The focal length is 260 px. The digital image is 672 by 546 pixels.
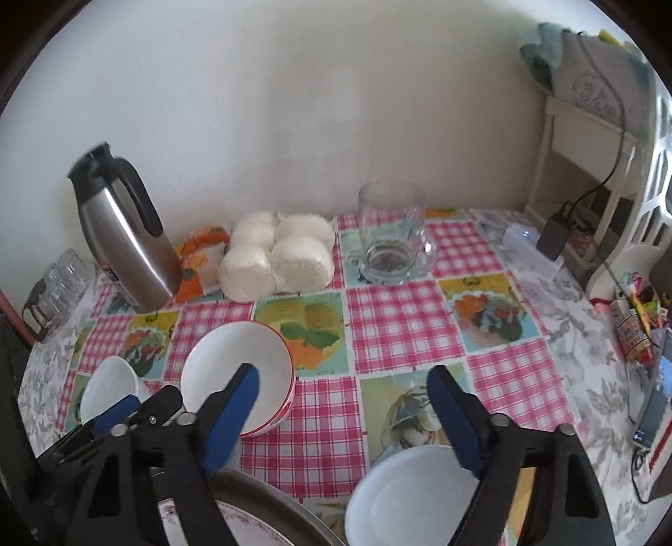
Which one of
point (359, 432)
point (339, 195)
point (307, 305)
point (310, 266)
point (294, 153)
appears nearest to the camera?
point (359, 432)

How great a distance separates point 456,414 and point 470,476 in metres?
0.13

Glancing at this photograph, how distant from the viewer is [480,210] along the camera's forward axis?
1.472 feet

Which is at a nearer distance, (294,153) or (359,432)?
(359,432)

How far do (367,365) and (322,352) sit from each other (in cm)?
5.2

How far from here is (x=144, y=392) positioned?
0.679 ft

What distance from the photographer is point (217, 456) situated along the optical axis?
0.214 ft

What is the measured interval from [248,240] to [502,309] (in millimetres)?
346

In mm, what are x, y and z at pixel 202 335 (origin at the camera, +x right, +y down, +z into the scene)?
(-183, 53, 305)

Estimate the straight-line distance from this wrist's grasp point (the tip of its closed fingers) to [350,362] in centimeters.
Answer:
14.5

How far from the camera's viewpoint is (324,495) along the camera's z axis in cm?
18.2

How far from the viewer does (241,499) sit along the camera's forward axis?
0.14 metres

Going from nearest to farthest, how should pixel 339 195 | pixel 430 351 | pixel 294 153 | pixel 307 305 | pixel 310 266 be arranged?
pixel 430 351 < pixel 310 266 < pixel 307 305 < pixel 294 153 < pixel 339 195

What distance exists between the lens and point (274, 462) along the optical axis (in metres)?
0.20

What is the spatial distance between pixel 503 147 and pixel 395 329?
0.45 metres

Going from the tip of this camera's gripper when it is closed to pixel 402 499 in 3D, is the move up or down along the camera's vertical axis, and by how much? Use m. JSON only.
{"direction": "down", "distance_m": 0.123}

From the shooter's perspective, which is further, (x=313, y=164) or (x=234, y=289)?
(x=313, y=164)

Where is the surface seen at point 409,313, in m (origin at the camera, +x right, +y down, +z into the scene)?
(0.084, 0.021, 0.304)

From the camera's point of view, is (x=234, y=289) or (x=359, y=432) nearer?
(x=359, y=432)

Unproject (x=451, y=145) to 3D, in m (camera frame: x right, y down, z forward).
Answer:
(0.210, -0.284, 0.395)

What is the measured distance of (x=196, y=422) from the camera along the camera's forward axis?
6.9 centimetres

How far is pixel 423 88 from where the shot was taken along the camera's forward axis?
31.6 cm

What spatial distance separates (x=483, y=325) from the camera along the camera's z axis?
0.28m

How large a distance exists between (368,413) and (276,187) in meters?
0.41

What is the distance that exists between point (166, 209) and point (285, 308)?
365 mm

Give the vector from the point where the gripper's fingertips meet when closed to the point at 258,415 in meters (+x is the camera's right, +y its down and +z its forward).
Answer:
(-0.068, 0.060, 0.057)

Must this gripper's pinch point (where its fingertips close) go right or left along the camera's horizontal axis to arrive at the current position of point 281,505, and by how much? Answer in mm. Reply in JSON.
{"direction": "left", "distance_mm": 44}
